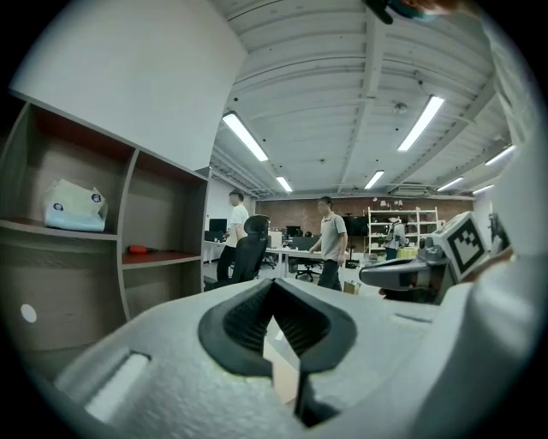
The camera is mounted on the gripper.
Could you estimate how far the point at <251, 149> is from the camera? 205.2cm
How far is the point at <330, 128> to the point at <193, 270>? 266.4cm
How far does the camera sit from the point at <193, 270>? 40.6cm
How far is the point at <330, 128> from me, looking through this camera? 193.4cm
